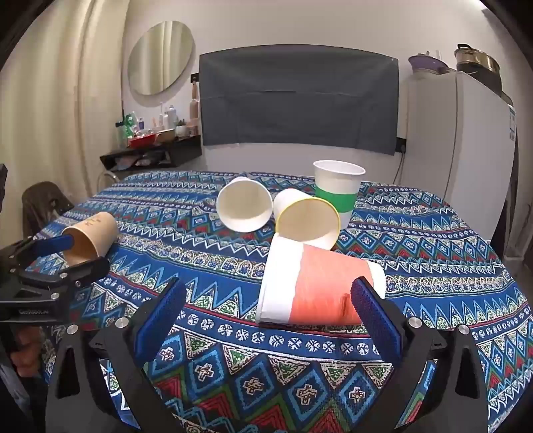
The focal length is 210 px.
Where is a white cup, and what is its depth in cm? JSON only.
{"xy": [243, 202], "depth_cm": 28.5}
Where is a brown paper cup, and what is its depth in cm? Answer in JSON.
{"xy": [93, 235], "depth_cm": 18.9}
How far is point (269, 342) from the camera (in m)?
0.141
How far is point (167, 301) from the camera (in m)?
0.084
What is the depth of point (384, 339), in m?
0.066
